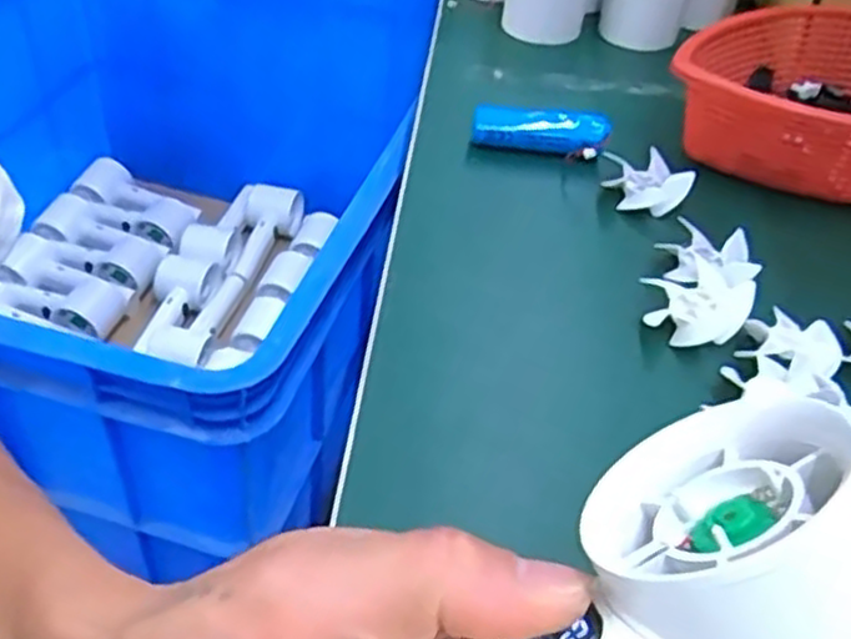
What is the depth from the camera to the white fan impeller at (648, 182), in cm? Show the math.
Edge pixels: (601, 182), (694, 182)
Physical span across the line of sight ≈ 4.5 cm
Span in the image = 694 - 601 = 93 px
Focal length ≈ 860 px
Distance from the camera = focal length * physical span / span in the image = 860 * 4.5 / 93 = 41.6 cm
